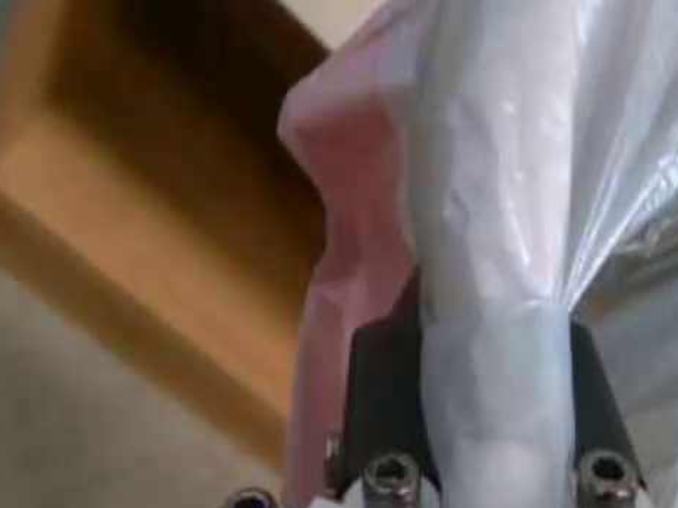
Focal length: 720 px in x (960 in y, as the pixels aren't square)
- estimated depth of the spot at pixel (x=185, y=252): 21.4 inches
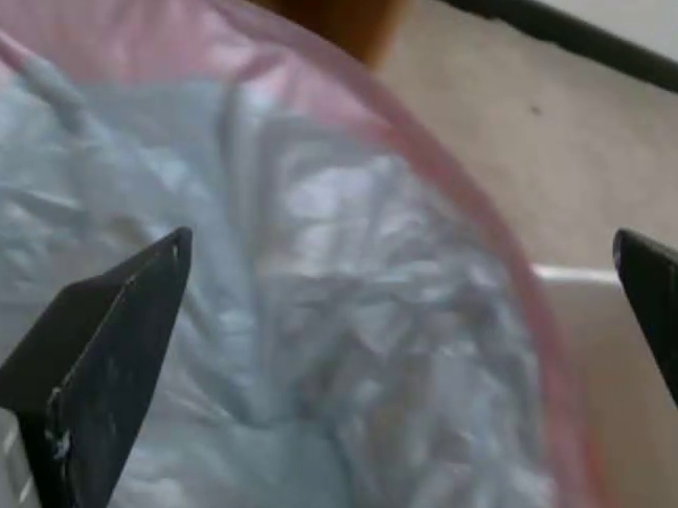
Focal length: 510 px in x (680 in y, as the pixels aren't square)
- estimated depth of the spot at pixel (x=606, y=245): 30.6 inches
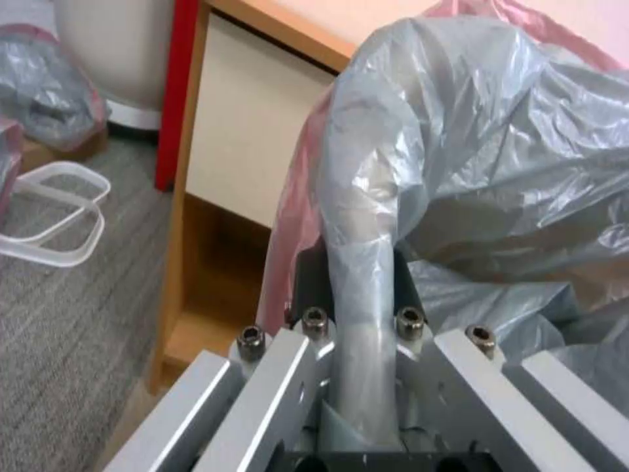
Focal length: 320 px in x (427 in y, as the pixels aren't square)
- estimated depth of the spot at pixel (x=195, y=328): 20.0 inches
